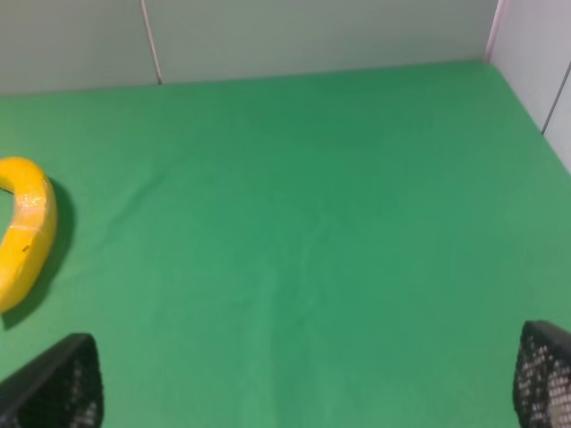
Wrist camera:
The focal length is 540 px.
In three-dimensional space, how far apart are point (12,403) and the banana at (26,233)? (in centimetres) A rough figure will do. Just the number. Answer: 40
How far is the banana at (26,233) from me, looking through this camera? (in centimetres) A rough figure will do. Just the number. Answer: 45
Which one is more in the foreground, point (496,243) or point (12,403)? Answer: point (12,403)
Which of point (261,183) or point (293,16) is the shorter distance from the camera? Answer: point (261,183)
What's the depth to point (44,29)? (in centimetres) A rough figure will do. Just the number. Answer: 61
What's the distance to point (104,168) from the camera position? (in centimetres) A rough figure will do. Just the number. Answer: 56
